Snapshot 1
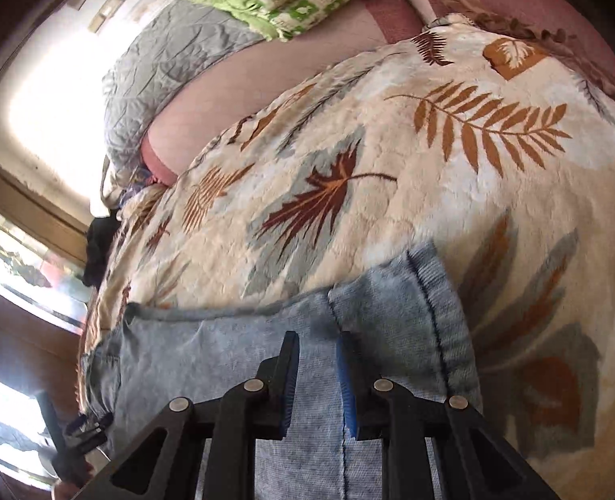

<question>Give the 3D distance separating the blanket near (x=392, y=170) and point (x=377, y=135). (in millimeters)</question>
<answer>49 mm or so.</answer>
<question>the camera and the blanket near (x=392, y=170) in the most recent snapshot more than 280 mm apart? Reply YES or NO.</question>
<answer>NO</answer>
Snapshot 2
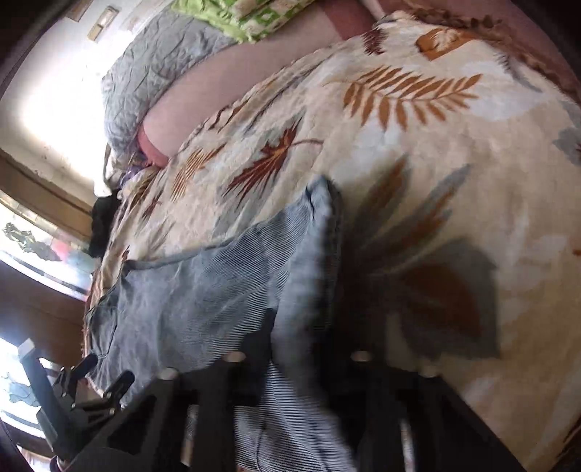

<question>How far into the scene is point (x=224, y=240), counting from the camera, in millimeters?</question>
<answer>Point (x=224, y=240) sits about 210 mm away.</answer>
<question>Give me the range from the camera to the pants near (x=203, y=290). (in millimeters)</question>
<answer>Depth: 183 mm.</answer>
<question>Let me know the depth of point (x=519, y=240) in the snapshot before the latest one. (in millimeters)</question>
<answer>The depth is 95 mm.</answer>
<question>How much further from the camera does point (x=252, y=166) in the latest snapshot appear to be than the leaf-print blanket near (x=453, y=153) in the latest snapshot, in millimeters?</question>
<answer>Roughly 126 mm.</answer>
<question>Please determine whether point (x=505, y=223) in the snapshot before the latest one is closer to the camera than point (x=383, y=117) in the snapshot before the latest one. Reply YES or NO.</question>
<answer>YES</answer>
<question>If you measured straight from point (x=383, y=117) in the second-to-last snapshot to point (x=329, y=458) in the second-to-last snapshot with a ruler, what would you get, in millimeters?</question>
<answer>Around 258 mm, point to point.</answer>
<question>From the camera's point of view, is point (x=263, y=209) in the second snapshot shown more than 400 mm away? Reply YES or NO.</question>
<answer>NO</answer>
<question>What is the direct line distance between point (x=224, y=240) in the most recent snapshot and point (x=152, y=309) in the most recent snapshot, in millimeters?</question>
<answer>Around 135 mm.</answer>
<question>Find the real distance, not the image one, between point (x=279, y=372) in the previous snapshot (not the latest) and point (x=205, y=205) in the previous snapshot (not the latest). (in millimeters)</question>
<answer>Around 311 mm.</answer>
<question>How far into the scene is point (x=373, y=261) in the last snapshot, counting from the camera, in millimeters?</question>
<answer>117 mm, roughly.</answer>
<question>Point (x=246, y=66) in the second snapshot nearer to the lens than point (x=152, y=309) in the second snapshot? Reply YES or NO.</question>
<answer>NO</answer>
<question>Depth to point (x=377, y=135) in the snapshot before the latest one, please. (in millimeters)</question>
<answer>Somewhere near 194 mm.</answer>
